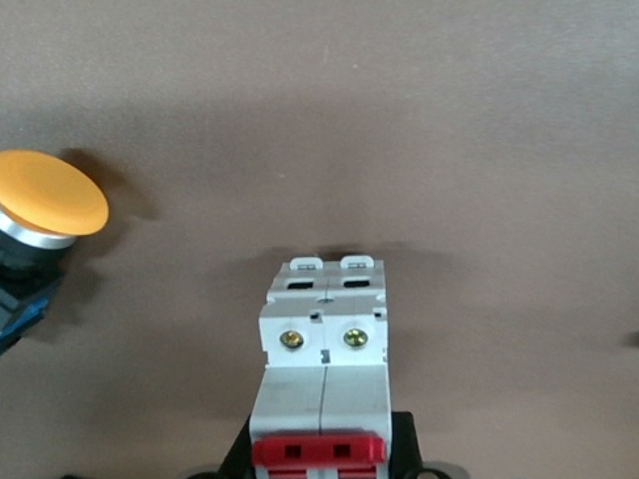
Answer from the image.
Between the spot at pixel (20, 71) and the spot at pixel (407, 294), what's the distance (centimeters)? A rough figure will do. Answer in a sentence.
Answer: The spot at pixel (20, 71) and the spot at pixel (407, 294) are 16 cm apart.
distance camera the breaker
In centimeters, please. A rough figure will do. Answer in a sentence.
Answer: The picture puts the breaker at a depth of 13 cm.
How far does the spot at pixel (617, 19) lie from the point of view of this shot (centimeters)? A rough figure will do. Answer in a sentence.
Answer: Along the camera's viewing axis, the spot at pixel (617, 19) is 16 cm out.
